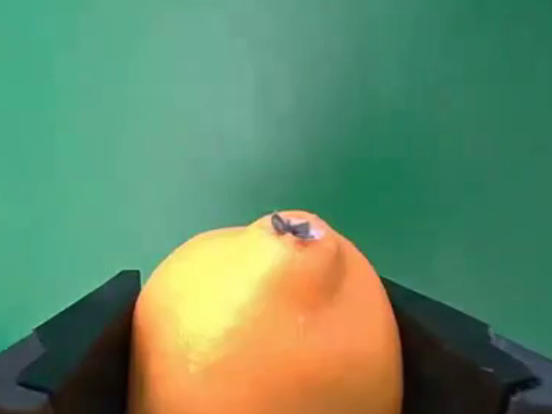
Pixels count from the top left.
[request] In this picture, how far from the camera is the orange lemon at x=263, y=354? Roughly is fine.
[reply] 69 mm
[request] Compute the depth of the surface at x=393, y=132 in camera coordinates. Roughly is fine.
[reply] 173 mm
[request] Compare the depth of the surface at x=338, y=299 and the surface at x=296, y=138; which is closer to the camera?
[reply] The surface at x=338, y=299
